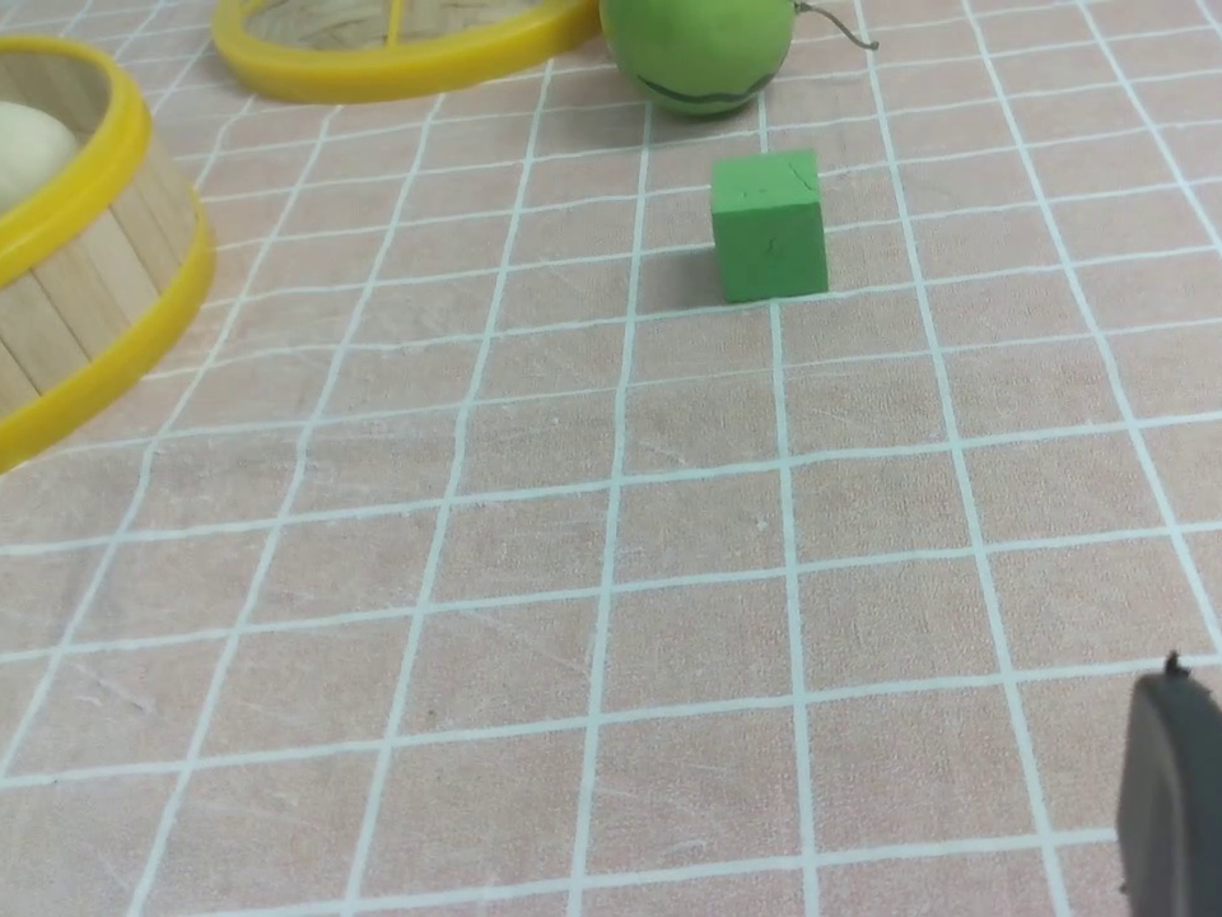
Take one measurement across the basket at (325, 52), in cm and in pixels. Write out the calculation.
Actual span ~ 17.0 cm
Edge pixels: (218, 52), (565, 52)
Span in the image = 565 - 218 = 347 px
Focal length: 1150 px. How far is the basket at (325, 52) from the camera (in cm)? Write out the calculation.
Depth = focal length * actual span / span in the image = 1150 * 17.0 / 347 = 56.3 cm
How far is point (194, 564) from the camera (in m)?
0.326
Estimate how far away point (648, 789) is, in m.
0.256
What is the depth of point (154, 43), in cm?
62.0
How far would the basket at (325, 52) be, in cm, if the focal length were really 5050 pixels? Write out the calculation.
Depth = focal length * actual span / span in the image = 5050 * 17.0 / 347 = 247.4 cm
